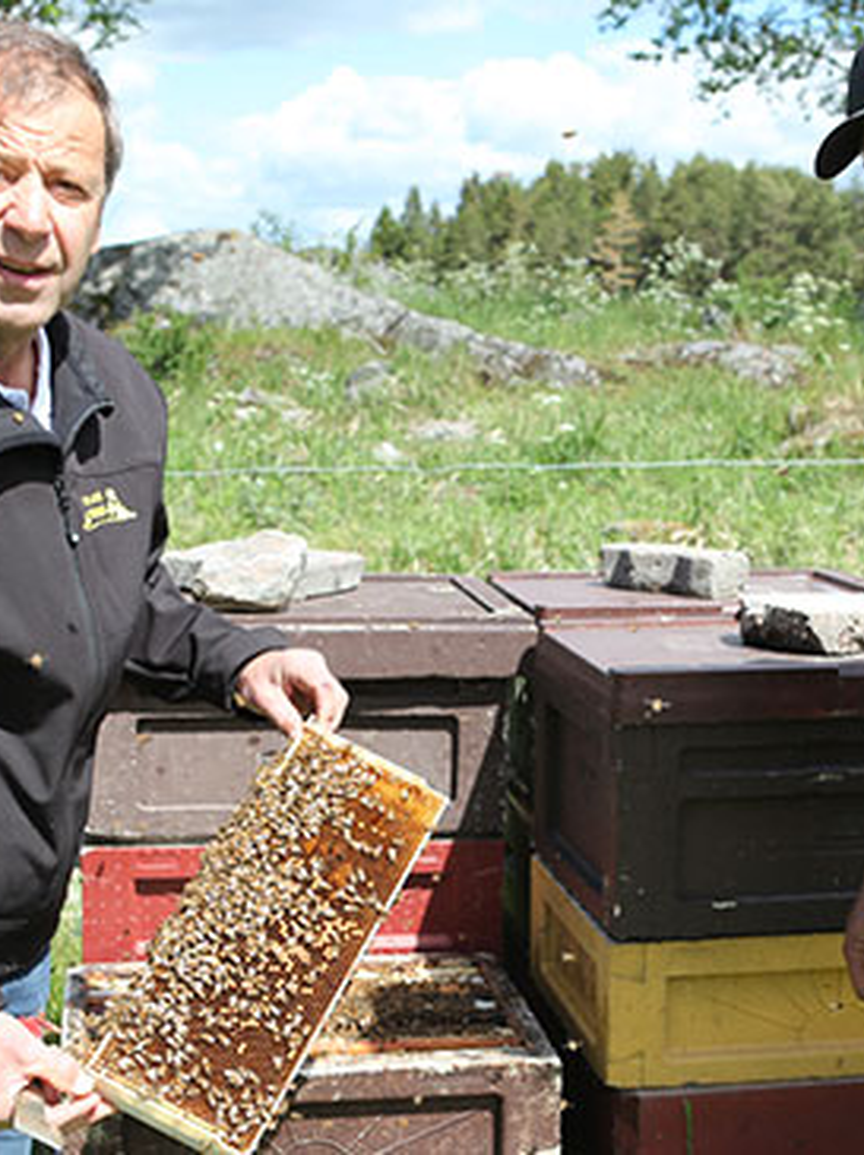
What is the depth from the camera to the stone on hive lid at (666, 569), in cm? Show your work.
Edge pixels: (601, 563), (749, 577)
True span across the line of sight ≈ 33.8 cm
Span in pixels = √((749 − 601)² + (577 − 563)²) = 149 px
Focal length ≈ 1580 px
Depth = focal length × true span / span in pixels = 1580 × 33.8 / 149 = 358.4 cm
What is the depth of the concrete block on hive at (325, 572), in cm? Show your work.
Edge pixels: (299, 574), (364, 574)
True span across the line of sight ≈ 13.9 cm
Span in pixels = 364 − 299 = 65 px
Depth = focal length × true span / span in pixels = 1580 × 13.9 / 65 = 337.9 cm
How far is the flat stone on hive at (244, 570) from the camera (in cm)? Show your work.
Edge pixels: (170, 577), (308, 545)
True span across the line of sight ≈ 28.3 cm
Span in pixels = √((308 − 170)² + (577 − 545)²) = 142 px
Depth = focal length × true span / span in pixels = 1580 × 28.3 / 142 = 314.9 cm
